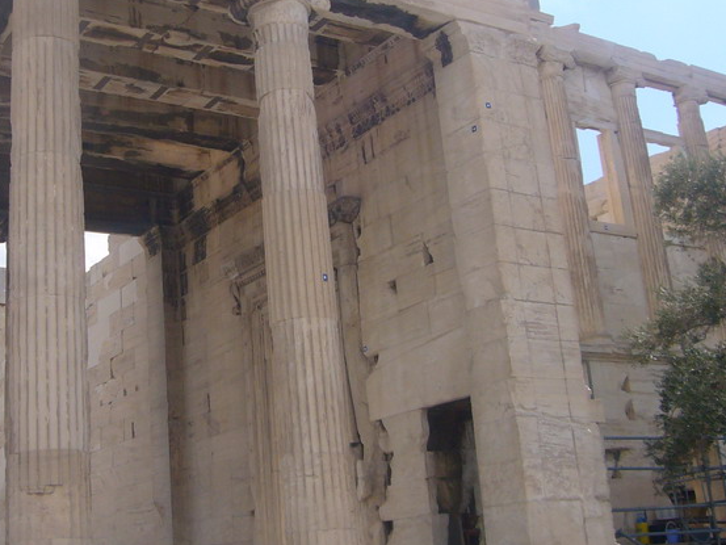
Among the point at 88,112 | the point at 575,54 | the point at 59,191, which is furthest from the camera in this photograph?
the point at 575,54

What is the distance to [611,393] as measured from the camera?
20.1 meters

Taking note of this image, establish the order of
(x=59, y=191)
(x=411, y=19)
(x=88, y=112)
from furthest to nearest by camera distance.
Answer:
1. (x=88, y=112)
2. (x=411, y=19)
3. (x=59, y=191)

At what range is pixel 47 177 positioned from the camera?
36.0ft

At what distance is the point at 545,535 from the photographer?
42.0 feet

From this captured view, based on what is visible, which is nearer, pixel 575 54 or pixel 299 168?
pixel 299 168

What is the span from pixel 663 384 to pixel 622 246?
8.44 meters

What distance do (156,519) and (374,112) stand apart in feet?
27.5

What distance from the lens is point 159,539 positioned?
19.7 meters

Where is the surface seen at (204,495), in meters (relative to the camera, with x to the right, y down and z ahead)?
(-2.78, 3.90, 19.54)

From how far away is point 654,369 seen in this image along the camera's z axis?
20883 millimetres

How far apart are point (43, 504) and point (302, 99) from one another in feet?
17.7

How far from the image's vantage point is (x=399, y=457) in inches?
603

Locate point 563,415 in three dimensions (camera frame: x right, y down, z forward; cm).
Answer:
(235, 168, 1354)

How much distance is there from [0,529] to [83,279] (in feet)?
63.6

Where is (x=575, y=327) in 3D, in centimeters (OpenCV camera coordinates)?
(259, 67, 1409)

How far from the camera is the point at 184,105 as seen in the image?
59.5 ft

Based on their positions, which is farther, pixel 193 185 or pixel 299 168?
pixel 193 185

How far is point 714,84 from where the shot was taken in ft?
97.4

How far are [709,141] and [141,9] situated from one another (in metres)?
21.9

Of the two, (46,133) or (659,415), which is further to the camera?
(659,415)

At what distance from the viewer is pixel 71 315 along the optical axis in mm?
10695

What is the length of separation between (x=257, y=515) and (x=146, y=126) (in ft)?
21.8
